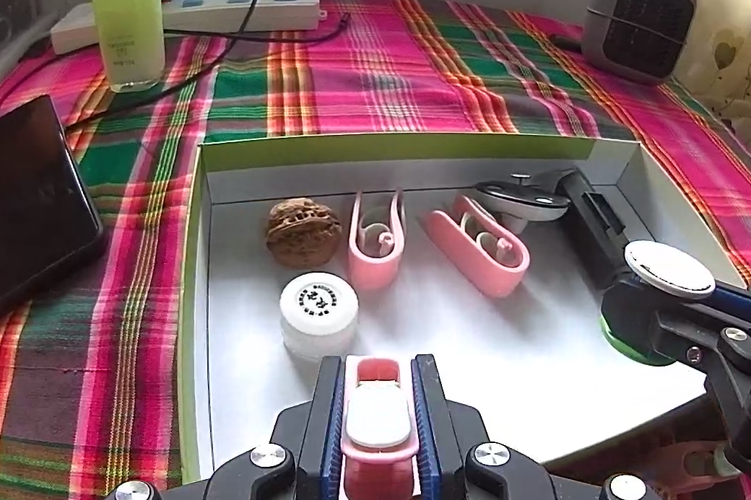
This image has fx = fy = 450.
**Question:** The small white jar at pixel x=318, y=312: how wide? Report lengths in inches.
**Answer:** 1.0 inches

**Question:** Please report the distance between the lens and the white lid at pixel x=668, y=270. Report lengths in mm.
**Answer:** 118 millimeters

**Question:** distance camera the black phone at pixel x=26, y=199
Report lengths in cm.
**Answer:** 17.5 centimeters

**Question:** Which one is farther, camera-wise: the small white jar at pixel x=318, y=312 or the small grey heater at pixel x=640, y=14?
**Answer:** the small grey heater

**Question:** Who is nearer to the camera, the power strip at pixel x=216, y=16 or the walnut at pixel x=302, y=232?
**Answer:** the walnut

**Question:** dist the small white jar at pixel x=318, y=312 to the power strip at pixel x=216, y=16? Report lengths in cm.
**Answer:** 29.9 centimeters

